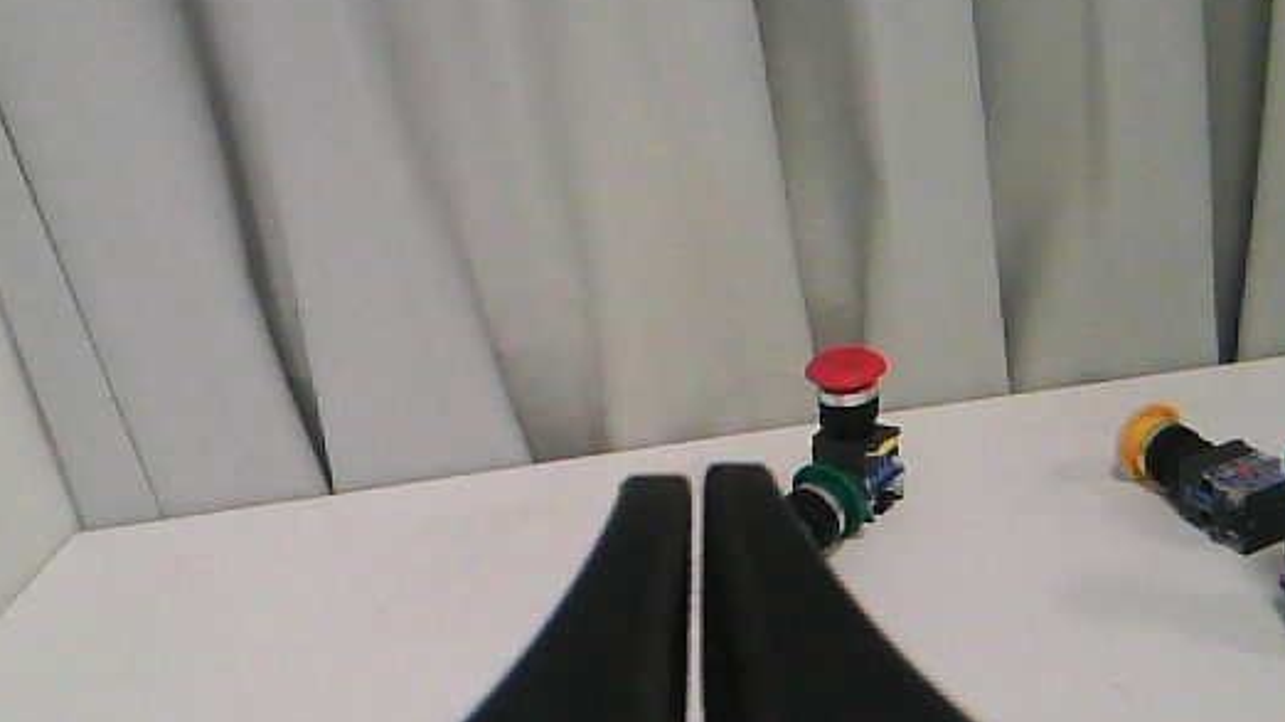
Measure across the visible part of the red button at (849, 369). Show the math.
Real size ≈ 3.7 cm
Edge pixels: (806, 369), (884, 369)
Size in the image = 884 − 806 = 78 px
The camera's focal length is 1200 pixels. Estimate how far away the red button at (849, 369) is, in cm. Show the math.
Distance = focal length × real size / size in the image = 1200 × 3.7 / 78 = 56.9 cm
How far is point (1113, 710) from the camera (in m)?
0.427
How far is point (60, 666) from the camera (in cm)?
55.5
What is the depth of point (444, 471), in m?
0.681
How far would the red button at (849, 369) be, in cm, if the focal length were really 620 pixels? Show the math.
Distance = focal length × real size / size in the image = 620 × 3.7 / 78 = 29.4 cm
